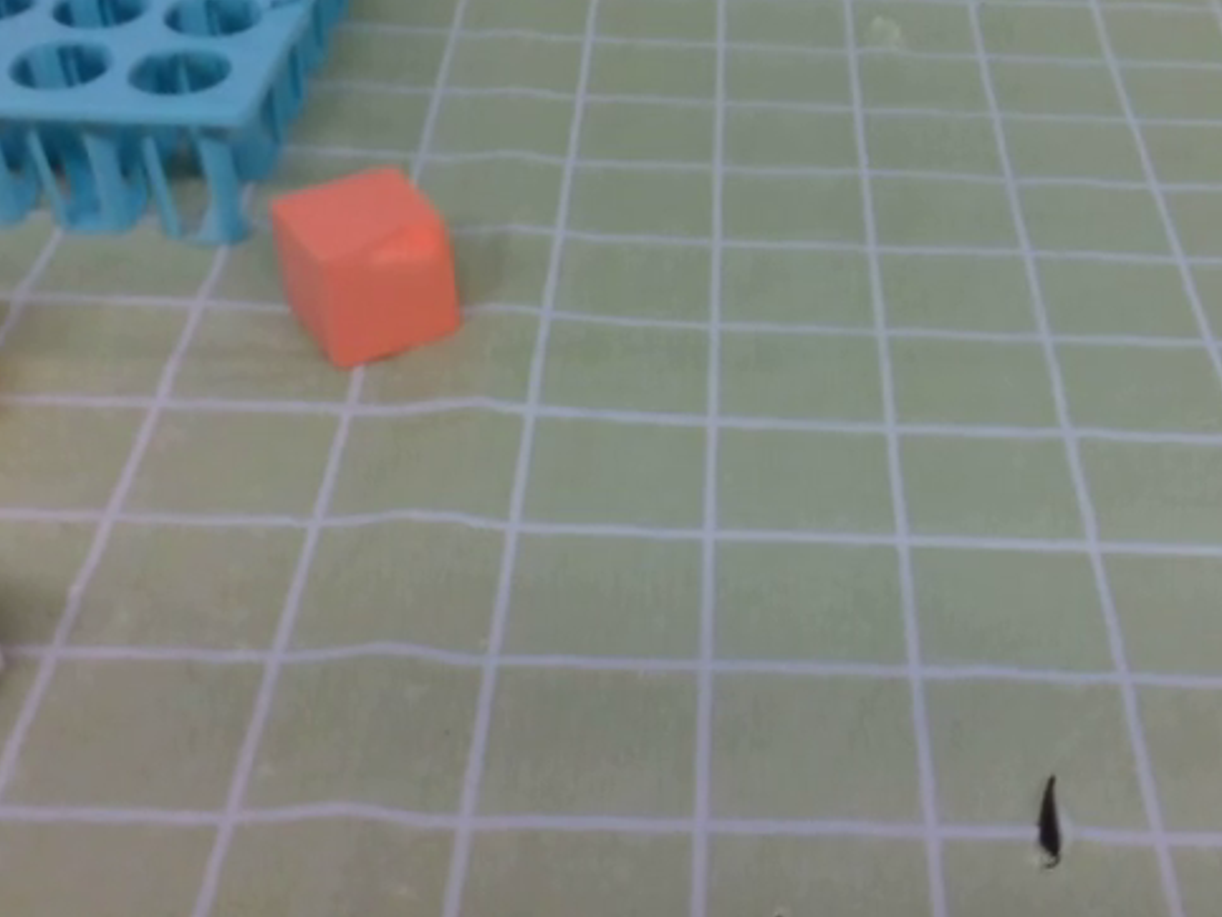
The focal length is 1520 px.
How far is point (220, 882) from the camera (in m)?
0.295
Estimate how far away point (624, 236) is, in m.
0.453
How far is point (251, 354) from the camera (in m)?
0.405
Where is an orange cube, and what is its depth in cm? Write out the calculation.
Pixel: (367, 263)
Endpoints: (342, 177), (393, 354)
Size in the image = sqrt((393 - 342)^2 + (354 - 177)^2) = 184 px
True size: about 4.8 cm
Depth = focal length * true size / size in the image = 1520 * 4.8 / 184 = 39.7 cm
